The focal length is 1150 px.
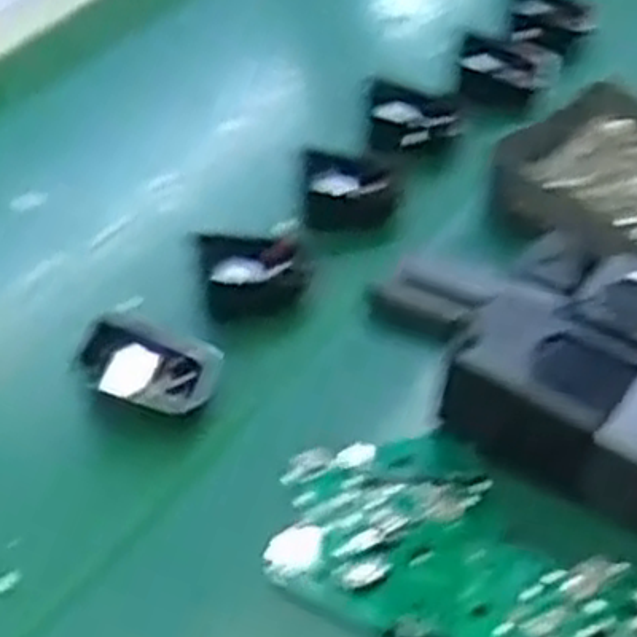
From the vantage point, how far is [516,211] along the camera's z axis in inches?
26.89

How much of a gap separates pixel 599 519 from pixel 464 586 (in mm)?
80

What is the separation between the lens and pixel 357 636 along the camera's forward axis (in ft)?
1.64

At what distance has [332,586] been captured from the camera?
1.678 ft

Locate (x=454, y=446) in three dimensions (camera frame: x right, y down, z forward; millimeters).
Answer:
(67, 63, 567)

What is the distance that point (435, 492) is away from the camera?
54.6 centimetres

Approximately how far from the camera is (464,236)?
67.1cm

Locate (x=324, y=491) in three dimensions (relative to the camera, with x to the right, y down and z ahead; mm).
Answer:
(3, 82, 547)

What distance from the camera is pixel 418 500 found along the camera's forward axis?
54.2cm

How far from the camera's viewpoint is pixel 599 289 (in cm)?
59.0

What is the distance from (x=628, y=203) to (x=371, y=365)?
8.14 inches

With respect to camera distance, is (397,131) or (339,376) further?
(397,131)

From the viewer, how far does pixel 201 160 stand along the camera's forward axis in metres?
1.31

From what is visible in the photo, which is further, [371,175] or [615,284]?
[371,175]

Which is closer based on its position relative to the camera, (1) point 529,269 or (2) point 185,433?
(2) point 185,433

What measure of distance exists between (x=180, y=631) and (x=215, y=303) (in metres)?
0.21

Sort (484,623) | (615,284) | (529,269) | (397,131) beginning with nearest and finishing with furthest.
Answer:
(484,623)
(615,284)
(529,269)
(397,131)

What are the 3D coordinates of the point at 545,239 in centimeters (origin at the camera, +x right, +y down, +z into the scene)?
(13.1, -4.6, 67.0)

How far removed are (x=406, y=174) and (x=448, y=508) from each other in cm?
26.1

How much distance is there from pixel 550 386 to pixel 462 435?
0.178 ft

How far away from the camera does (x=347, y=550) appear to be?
0.52 meters

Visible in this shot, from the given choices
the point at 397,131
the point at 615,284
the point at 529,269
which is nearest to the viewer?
the point at 615,284

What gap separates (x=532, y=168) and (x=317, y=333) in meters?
0.17
